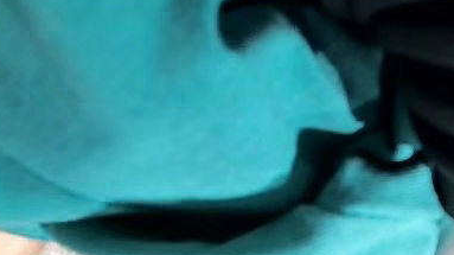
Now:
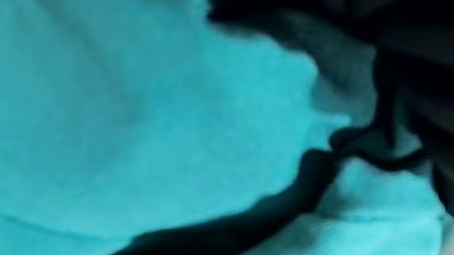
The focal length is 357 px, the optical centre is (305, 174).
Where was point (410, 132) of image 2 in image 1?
on the gripper
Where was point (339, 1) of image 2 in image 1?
on the gripper
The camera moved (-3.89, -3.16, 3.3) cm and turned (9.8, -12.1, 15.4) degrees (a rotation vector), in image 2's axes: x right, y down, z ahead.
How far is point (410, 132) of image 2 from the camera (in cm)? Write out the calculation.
Same point in image 1: it moves with the camera, so can't triangulate
Depth by eye ≈ 8.6 cm
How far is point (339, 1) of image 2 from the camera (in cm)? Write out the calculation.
Same point in image 1: it moves with the camera, so can't triangulate
Depth by eye ≈ 7.4 cm
